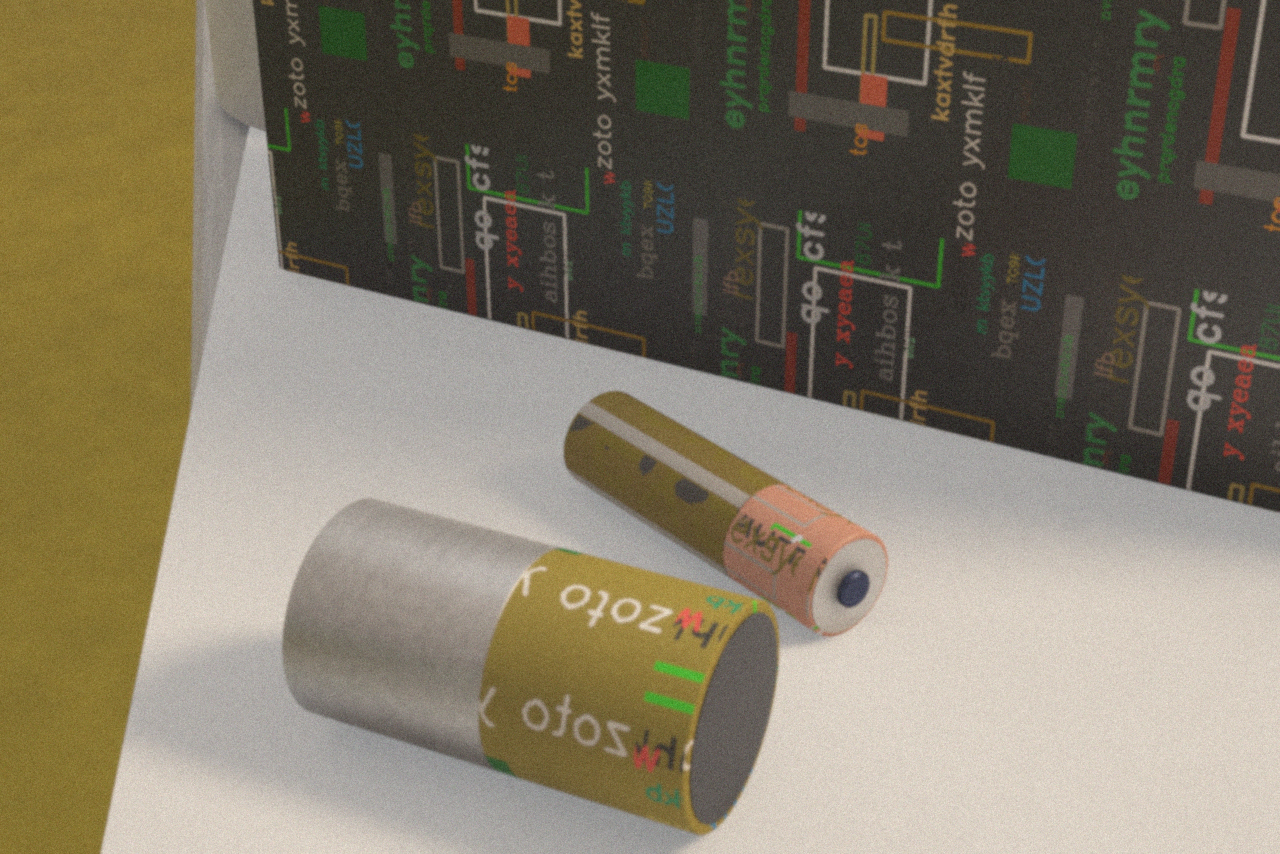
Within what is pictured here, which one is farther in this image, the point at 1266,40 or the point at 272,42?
the point at 272,42

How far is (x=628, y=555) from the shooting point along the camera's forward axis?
0.854 ft

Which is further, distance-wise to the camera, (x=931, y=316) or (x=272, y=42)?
(x=272, y=42)

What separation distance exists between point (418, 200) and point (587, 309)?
0.114 feet

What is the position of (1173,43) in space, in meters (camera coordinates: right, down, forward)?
(0.068, -0.049, 0.248)

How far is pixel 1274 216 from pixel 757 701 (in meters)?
0.098

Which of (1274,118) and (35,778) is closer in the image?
(1274,118)

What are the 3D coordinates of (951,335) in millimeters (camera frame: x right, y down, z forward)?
(45, -13, 282)

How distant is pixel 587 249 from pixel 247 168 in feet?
0.358

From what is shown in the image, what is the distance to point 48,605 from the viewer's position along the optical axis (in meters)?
1.479

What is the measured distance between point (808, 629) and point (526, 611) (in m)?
0.052

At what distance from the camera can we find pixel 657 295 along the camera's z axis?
305 mm

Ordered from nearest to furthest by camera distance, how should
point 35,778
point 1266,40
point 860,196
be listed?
point 1266,40
point 860,196
point 35,778

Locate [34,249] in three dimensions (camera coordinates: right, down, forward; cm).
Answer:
(-65.2, -19.1, 208.0)

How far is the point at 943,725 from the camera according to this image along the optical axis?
8.96 inches

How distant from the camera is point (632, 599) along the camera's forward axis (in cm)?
20.5

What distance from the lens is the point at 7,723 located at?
4.428 ft

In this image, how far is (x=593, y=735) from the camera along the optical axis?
0.657 feet

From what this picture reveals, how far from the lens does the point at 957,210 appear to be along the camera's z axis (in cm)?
27.3

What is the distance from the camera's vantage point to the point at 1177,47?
9.76 inches

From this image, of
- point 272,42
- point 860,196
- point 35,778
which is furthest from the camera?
point 35,778

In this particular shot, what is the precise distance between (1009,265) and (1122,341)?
0.019 m
